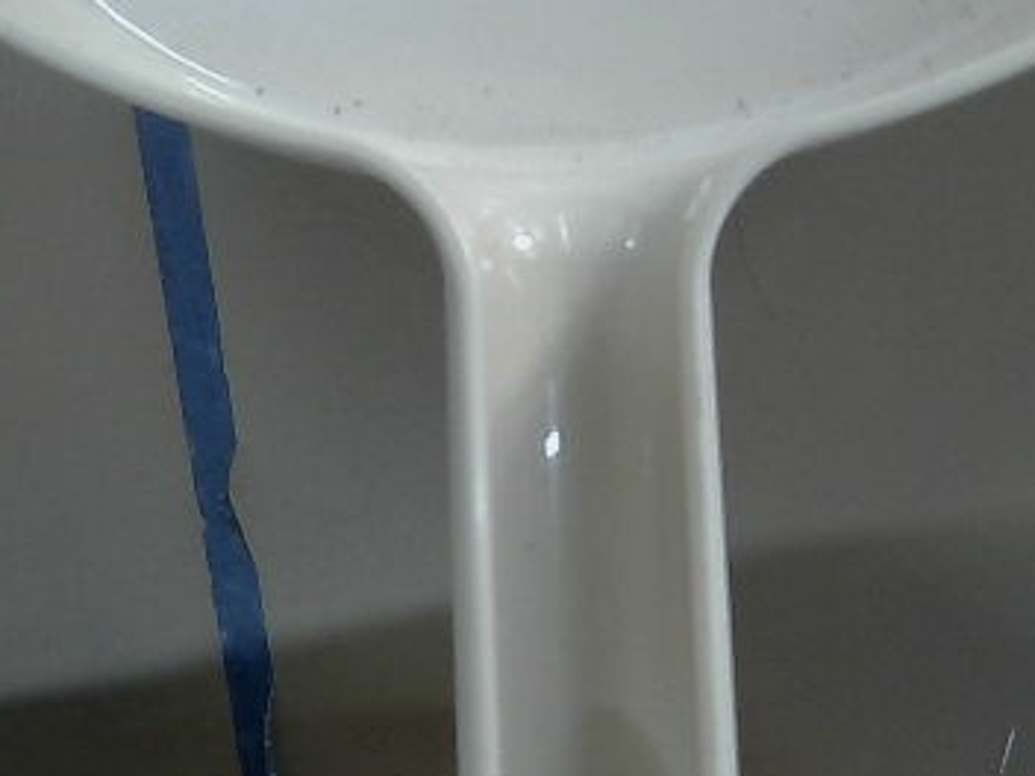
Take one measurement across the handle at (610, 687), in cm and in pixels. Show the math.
True span ~ 2.9 cm
Opposite edges: (459, 692), (729, 684)
Span in the image = sqrt((729 - 459)**2 + (692 - 684)**2) = 270 px
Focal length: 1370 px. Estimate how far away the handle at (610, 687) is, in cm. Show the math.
Depth = focal length * true span / span in the image = 1370 * 2.9 / 270 = 14.7 cm
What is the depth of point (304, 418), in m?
0.27
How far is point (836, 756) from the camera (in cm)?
28.7
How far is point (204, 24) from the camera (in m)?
0.20
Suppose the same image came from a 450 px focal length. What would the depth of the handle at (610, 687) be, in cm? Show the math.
Depth = focal length * true span / span in the image = 450 * 2.9 / 270 = 4.8 cm
